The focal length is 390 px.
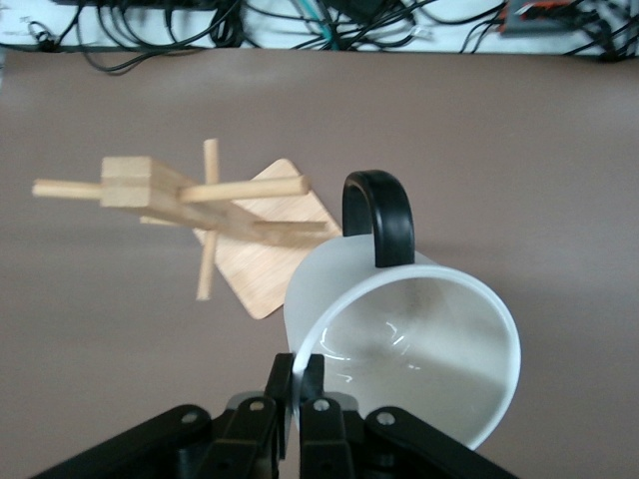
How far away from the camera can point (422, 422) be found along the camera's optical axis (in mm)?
109

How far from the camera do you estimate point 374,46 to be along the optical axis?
0.538 meters

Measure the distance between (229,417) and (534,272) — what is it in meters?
0.482

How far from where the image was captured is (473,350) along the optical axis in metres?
0.179

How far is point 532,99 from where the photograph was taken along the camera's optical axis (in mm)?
509

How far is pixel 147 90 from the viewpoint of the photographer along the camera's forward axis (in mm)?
554

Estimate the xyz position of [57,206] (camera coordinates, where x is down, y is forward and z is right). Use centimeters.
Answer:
(-5.4, 55.4, -38.3)

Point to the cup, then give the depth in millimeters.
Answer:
(399,350), 218 millimeters

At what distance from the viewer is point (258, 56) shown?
54.3 cm

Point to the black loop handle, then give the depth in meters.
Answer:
(378, 215), 0.139 meters

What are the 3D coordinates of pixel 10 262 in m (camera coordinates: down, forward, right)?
(0.028, 0.553, -0.451)

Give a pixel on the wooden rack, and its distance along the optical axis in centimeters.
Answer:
(181,199), 21.9 centimeters

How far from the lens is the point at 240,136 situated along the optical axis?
21.20 inches

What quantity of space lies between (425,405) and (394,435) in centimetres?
9.3

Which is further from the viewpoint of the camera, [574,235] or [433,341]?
[574,235]

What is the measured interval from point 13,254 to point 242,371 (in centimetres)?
37.5

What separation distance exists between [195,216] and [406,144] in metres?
0.354

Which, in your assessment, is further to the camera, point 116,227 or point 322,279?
point 116,227

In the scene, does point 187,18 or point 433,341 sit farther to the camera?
point 187,18

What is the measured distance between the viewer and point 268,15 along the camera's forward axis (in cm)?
54.9
